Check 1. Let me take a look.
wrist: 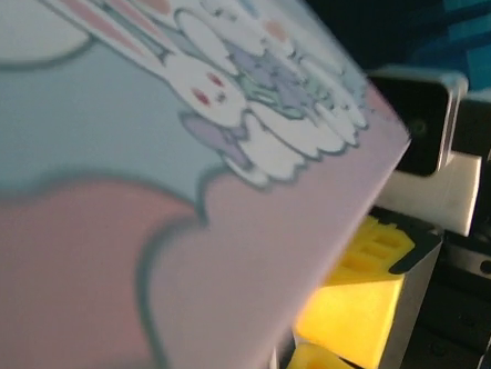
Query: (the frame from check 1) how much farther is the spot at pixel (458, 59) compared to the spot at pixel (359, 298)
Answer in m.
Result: 0.483 m
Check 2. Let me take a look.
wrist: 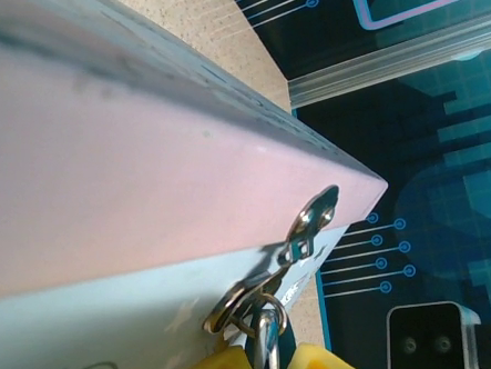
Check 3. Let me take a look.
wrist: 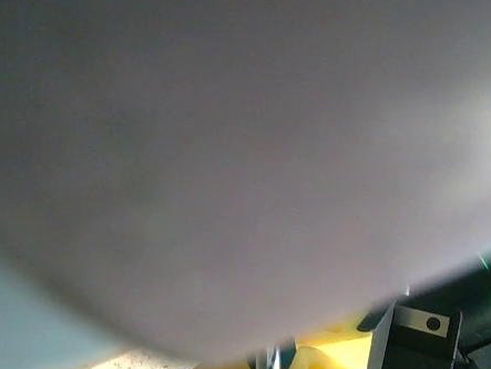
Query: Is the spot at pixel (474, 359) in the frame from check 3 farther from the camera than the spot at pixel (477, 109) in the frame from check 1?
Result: yep
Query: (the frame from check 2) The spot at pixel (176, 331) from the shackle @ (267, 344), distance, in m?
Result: 0.017 m
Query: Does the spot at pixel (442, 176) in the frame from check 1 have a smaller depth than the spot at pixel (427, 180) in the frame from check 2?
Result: yep
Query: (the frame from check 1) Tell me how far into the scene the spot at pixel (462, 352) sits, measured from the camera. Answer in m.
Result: 0.168 m
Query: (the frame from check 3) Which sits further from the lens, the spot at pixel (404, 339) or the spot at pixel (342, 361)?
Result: the spot at pixel (404, 339)
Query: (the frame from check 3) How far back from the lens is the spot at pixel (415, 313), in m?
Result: 0.189 m
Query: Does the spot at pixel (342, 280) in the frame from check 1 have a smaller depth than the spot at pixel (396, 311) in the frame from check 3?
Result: yep
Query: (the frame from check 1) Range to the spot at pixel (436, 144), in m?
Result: 0.177 m
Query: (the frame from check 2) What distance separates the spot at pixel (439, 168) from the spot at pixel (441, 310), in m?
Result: 0.496 m
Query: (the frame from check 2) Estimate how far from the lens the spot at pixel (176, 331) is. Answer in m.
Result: 0.071 m
